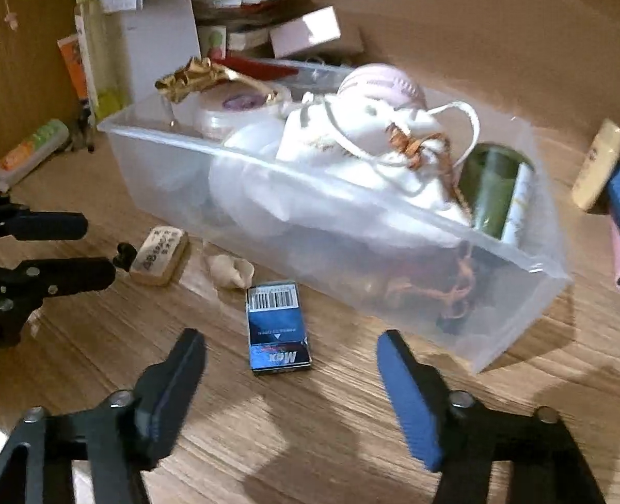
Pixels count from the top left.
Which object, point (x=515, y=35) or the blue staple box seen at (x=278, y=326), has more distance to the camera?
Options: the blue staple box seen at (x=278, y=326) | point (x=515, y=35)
point (x=515, y=35)
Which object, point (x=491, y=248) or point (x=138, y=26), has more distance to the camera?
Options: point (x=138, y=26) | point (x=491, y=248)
point (x=138, y=26)
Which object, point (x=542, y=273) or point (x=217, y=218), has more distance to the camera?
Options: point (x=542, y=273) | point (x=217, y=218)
point (x=217, y=218)
